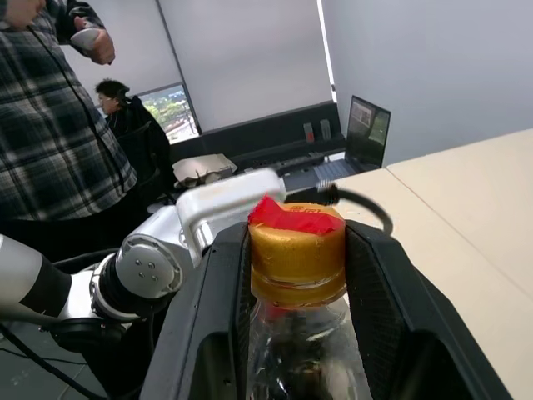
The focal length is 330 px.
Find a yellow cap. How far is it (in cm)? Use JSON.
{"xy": [296, 266], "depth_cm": 8.7}
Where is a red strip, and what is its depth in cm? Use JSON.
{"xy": [269, 214], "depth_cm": 10.0}
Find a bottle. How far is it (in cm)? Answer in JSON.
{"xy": [304, 356], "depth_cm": 10.5}
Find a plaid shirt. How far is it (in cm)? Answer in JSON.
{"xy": [65, 168], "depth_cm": 78.0}
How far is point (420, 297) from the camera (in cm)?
6.3
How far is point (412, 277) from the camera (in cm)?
6.7
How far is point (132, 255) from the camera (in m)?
0.27
